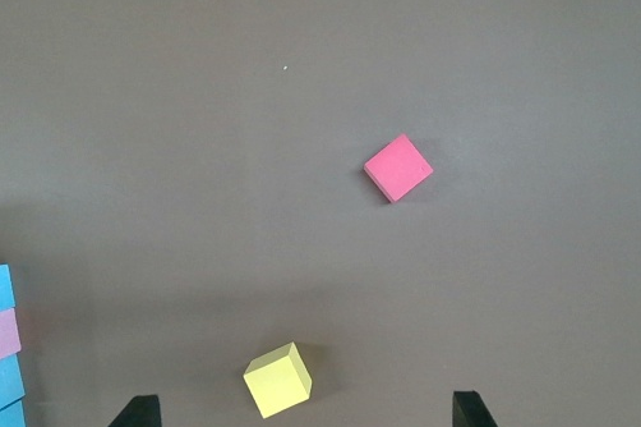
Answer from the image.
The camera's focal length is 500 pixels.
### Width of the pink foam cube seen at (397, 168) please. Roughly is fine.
approximately 6 cm

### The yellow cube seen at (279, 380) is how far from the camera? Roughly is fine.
approximately 60 cm

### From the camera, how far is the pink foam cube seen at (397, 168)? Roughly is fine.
approximately 59 cm

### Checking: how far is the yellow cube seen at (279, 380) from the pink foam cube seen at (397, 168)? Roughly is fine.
approximately 29 cm

